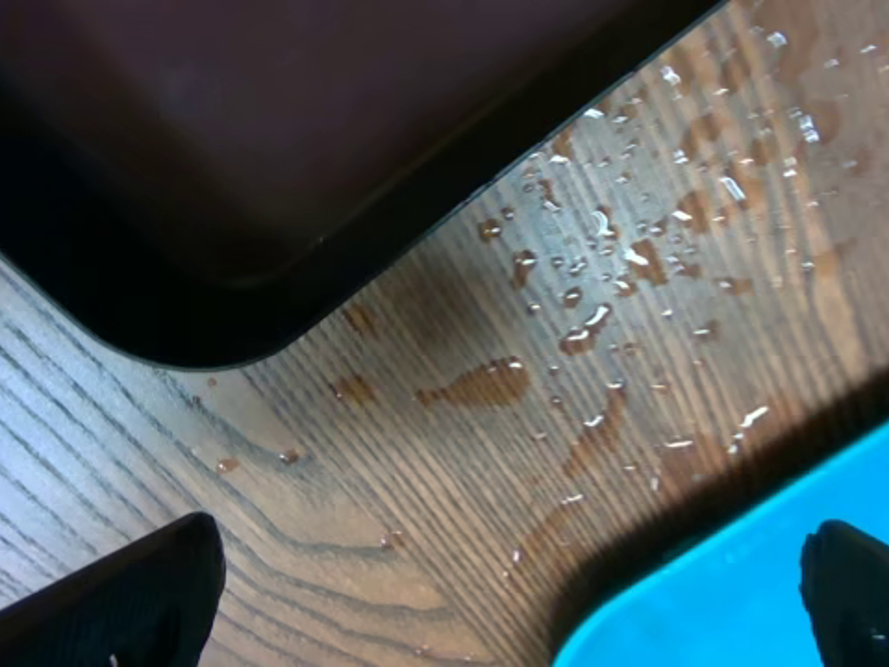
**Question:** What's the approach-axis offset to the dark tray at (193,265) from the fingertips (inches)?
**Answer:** 2.4 in.

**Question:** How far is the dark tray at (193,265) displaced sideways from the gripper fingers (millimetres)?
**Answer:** Left 74 mm.

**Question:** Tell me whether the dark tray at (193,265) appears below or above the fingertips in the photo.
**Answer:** Above.

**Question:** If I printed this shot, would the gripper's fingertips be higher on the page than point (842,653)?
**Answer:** Yes.

